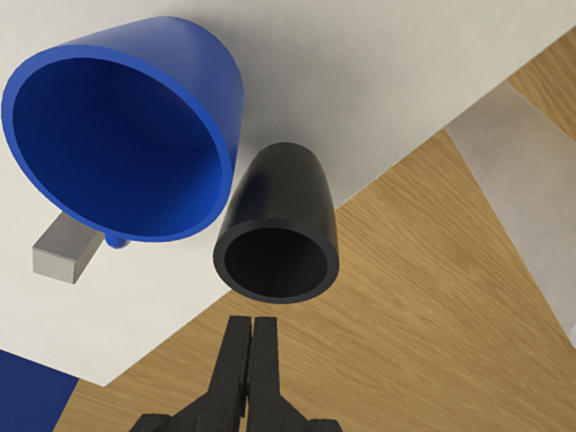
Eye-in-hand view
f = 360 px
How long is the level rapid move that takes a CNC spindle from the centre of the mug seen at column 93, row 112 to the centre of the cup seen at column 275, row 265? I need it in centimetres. 7
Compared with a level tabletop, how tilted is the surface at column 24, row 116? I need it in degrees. 87
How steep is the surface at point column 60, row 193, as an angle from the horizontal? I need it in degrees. 87
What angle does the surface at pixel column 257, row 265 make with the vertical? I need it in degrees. 1
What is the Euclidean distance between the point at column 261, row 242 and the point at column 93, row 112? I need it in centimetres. 9
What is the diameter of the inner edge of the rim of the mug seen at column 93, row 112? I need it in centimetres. 7
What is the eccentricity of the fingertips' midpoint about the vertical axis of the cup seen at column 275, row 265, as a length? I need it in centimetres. 1
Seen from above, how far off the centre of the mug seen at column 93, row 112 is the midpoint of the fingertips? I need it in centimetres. 7
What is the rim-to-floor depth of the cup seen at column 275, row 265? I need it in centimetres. 6
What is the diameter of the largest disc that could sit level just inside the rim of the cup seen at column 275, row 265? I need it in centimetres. 4
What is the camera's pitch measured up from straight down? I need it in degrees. 40
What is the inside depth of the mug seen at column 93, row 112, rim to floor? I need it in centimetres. 6
